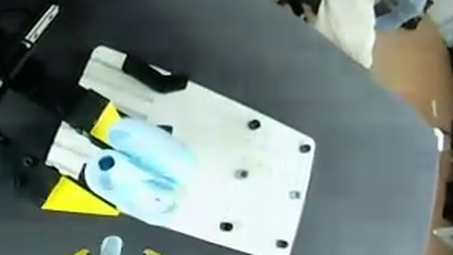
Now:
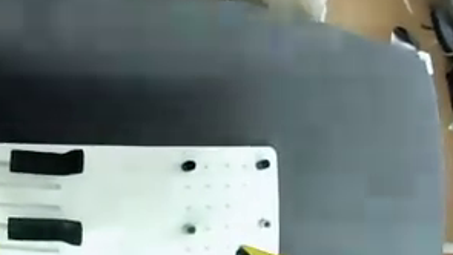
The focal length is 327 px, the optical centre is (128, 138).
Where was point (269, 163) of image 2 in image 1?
[309, 150]
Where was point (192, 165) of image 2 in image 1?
[257, 125]
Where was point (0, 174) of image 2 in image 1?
[105, 72]
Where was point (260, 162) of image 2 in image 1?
[303, 145]
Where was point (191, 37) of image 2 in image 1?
[276, 36]
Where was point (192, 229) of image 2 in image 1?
[244, 175]
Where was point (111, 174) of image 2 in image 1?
[196, 105]
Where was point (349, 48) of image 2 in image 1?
[384, 97]
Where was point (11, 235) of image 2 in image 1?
hidden
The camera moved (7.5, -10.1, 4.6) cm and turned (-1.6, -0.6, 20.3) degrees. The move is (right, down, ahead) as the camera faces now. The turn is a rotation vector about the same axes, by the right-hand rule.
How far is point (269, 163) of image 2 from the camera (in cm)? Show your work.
Same point in image 1: (309, 150)
Lens distortion: too large to triangulate
Depth by eye ≈ 31.1 cm
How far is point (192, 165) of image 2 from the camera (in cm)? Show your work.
Same point in image 1: (257, 125)
Lens distortion: too large to triangulate
Depth by eye ≈ 30.3 cm
